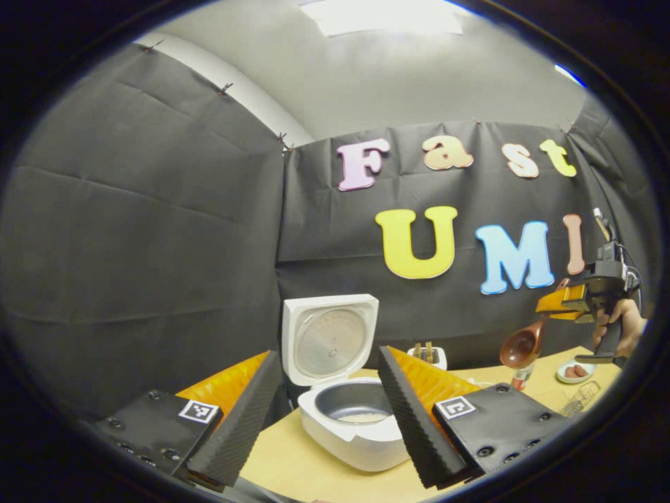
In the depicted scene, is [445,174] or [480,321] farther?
[445,174]

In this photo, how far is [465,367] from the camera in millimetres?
719

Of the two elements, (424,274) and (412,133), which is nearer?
(424,274)

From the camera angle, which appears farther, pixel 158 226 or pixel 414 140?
pixel 414 140

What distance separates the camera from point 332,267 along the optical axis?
3.381 ft

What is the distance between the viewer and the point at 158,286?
1.737 feet

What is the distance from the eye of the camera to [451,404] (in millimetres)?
62

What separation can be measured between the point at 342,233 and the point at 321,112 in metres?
2.35

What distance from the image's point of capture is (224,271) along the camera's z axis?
82.5cm

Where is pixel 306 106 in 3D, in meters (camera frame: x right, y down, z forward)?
(-0.338, -2.093, 2.255)

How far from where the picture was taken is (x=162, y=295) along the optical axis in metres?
0.54

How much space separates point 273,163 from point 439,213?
999 millimetres

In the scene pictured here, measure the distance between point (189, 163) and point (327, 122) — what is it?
8.312 feet

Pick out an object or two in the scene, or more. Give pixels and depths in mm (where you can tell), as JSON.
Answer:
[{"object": "bottle", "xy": [518, 377]}, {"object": "cooker", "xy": [354, 426]}, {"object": "toaster", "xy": [426, 355], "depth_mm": 646}, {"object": "spoon", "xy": [521, 346]}]

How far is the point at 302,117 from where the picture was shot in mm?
2499

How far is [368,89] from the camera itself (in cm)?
183.9

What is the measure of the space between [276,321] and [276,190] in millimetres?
855

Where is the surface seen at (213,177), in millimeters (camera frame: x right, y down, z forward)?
(-505, -353, 784)
